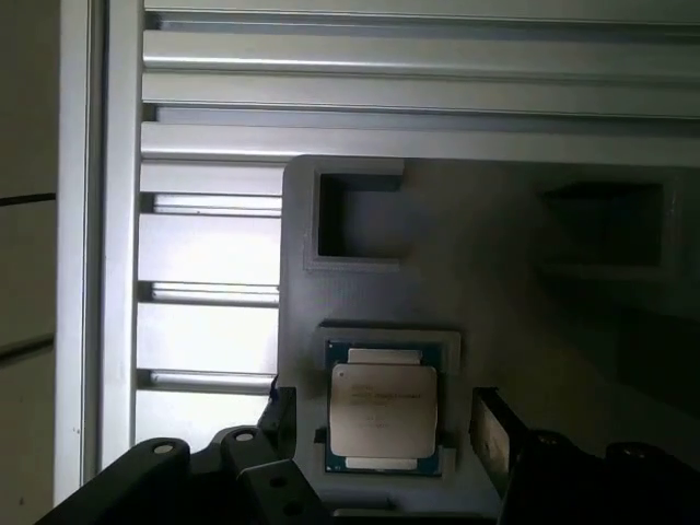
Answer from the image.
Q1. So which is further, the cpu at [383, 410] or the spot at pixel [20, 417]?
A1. The spot at pixel [20, 417].

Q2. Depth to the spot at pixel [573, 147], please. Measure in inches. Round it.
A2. Roughly 7in from the viewpoint.

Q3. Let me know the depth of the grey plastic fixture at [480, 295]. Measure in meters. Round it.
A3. That's 0.18m.

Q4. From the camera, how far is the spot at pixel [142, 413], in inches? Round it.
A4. The depth is 8in.

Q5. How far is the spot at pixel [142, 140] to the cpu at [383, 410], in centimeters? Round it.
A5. Around 16cm, point to point.

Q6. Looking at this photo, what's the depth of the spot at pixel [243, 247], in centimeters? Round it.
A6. Around 19cm.

